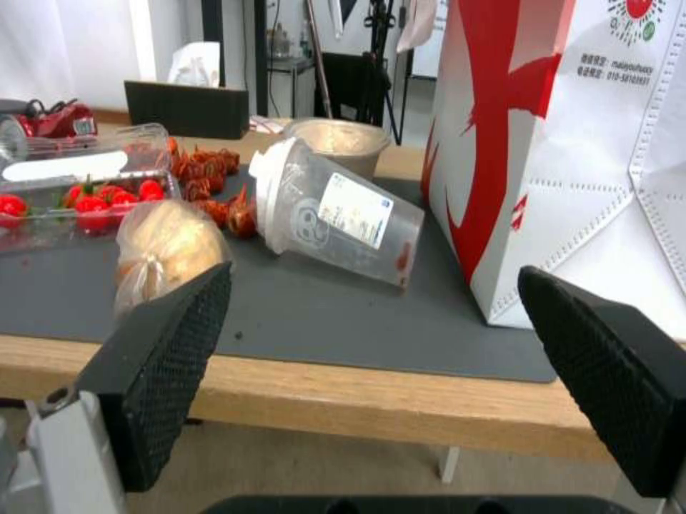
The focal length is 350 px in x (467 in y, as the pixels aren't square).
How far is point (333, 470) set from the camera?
1.082 meters

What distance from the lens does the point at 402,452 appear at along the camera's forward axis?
1149 millimetres

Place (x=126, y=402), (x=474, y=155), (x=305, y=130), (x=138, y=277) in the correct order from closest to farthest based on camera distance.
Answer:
(x=126, y=402) < (x=138, y=277) < (x=474, y=155) < (x=305, y=130)

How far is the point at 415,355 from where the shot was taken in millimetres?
259

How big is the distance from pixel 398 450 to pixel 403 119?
76.55 inches

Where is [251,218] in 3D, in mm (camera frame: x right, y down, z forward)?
(-101, -31, 381)

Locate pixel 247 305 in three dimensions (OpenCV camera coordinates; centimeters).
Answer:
(-8.2, 3.2, 29.3)

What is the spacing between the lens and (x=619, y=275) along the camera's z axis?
0.271 metres

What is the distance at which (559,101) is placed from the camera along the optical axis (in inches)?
9.21

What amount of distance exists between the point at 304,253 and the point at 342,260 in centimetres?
4.0

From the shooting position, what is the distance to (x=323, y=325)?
27.9 centimetres

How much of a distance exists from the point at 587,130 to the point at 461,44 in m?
0.147

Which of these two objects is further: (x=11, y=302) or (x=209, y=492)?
(x=209, y=492)

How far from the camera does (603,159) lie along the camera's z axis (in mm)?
246

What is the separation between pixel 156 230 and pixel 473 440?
0.834 ft

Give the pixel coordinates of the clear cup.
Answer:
(336,215)

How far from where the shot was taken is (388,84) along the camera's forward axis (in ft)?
6.625

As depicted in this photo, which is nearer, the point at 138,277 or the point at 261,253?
the point at 138,277
